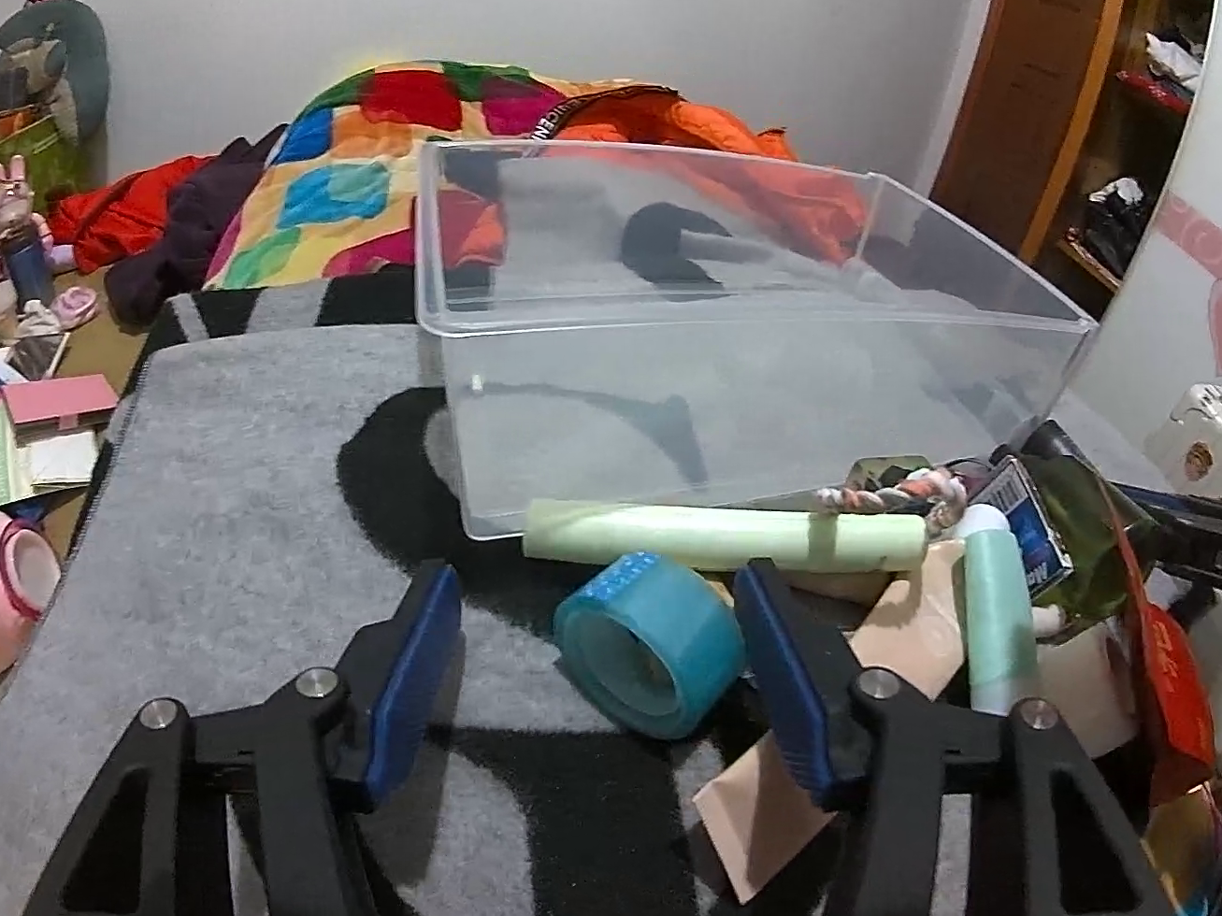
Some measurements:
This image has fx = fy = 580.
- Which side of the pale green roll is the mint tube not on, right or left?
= left
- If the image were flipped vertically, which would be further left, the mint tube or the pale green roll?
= the pale green roll
